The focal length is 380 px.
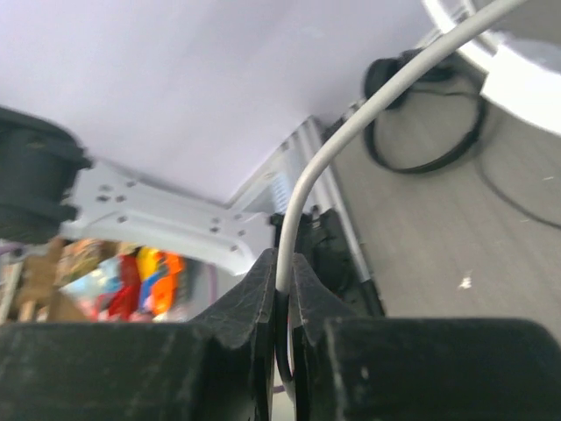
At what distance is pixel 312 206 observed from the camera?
0.604 m

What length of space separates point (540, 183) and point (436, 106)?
17.3cm

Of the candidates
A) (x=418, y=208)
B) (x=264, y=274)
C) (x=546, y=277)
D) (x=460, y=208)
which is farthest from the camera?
(x=418, y=208)

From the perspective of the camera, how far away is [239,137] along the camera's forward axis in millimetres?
712

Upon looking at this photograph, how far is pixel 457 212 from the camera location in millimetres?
416

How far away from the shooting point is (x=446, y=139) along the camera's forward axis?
1.501ft

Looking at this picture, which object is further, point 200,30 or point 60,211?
point 200,30

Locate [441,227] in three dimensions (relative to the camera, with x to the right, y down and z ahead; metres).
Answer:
(0.183, 0.019, 0.425)

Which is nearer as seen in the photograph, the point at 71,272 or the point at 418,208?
the point at 418,208

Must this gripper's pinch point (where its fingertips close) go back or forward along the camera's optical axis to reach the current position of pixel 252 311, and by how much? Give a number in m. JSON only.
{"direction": "back", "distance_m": 0.063}

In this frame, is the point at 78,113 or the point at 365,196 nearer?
the point at 365,196

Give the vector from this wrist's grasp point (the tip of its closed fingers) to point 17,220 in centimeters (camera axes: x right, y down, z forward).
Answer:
(-20.2, -1.2, 14.4)

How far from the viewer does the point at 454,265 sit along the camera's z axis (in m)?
0.399

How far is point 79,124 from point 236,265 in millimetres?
426

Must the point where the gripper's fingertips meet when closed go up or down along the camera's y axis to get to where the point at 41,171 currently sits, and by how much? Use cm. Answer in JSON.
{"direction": "up", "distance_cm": 5.1}

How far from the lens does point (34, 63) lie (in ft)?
1.814

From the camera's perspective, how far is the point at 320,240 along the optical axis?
1.770ft

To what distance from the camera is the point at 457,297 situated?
1.267ft

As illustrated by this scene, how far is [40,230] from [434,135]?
1.427 feet

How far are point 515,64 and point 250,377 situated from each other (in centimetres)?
13.4

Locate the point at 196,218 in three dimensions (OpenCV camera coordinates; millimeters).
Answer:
(-83, 8, 379)

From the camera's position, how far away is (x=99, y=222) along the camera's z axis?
0.329m

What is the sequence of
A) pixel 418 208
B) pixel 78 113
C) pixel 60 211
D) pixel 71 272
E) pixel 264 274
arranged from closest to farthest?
pixel 264 274 → pixel 60 211 → pixel 418 208 → pixel 78 113 → pixel 71 272

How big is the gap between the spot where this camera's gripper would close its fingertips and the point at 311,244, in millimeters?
369

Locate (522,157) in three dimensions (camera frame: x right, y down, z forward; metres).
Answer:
(0.248, -0.054, 0.380)

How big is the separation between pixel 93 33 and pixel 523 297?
615 mm

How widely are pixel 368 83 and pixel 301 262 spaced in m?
0.432
